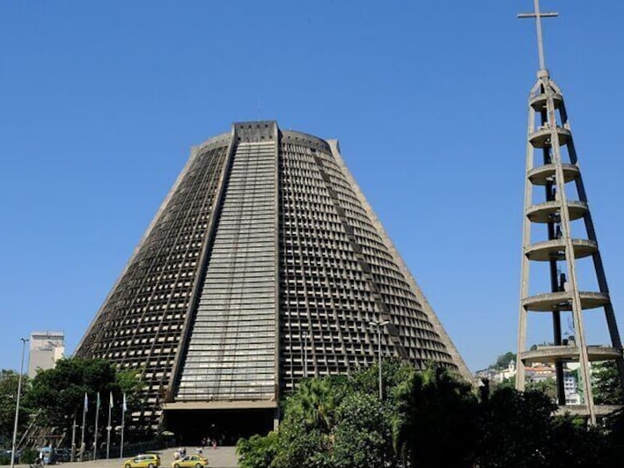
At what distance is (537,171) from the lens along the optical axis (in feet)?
164

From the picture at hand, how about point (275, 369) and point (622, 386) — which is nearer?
point (622, 386)

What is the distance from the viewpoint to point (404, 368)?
4819 cm

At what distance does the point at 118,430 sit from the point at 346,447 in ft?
133

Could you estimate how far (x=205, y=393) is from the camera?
71.3 m

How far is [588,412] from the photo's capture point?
140 feet

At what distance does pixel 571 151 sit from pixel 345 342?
35.9 meters

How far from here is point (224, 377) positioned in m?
72.7

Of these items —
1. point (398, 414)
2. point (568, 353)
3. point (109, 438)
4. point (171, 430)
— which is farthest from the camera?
point (171, 430)

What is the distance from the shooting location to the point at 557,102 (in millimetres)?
51824

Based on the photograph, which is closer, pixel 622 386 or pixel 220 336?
pixel 622 386

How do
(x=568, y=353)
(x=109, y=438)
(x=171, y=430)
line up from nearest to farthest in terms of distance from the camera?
(x=568, y=353), (x=109, y=438), (x=171, y=430)

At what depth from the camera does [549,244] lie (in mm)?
47448

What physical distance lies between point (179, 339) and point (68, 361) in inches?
566

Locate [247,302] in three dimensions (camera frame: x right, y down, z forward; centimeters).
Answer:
(-743, 789, 7926)

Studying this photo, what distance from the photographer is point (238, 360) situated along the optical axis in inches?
2914

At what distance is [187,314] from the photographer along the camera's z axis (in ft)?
255

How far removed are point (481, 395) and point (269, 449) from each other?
12.2 m

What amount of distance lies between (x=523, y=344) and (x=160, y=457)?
106 ft

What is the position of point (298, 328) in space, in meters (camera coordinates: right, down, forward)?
(-1.49, 10.64, 77.18)

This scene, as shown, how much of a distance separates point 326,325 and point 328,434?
41057 mm

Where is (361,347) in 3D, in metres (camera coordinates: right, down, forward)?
(5.61, 12.92, 78.55)

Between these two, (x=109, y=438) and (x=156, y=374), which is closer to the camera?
(x=109, y=438)
